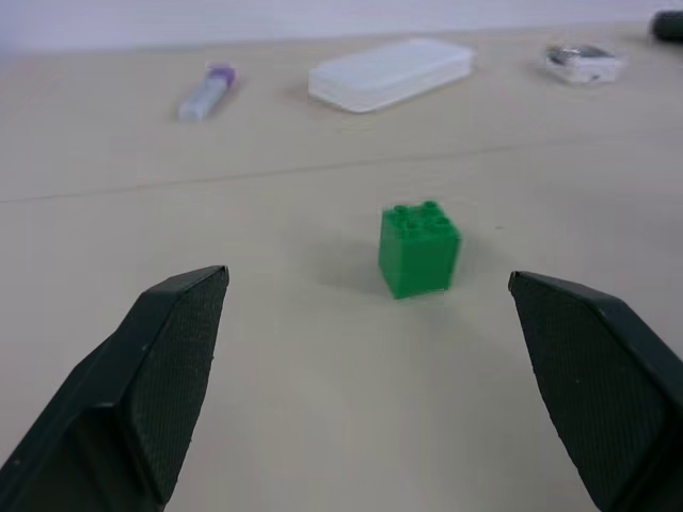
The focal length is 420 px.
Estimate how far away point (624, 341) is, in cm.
6.5
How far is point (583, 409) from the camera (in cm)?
7.2
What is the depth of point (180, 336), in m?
0.07
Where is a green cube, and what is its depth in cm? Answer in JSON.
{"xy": [417, 249], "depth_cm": 19.9}
